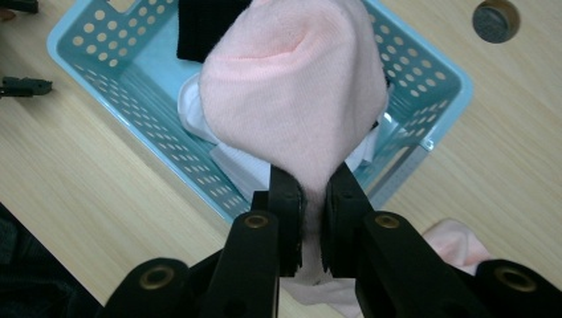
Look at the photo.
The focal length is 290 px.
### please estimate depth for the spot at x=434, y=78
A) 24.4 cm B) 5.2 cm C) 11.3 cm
A)

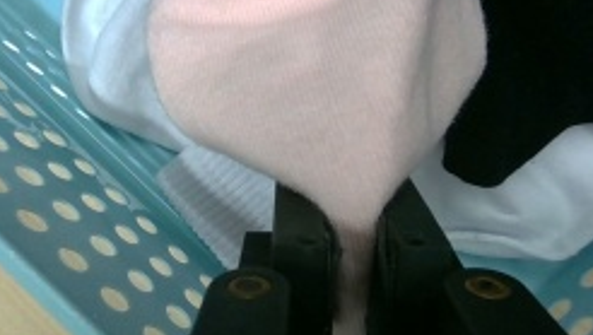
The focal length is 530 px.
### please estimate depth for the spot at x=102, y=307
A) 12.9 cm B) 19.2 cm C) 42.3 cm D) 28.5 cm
A)

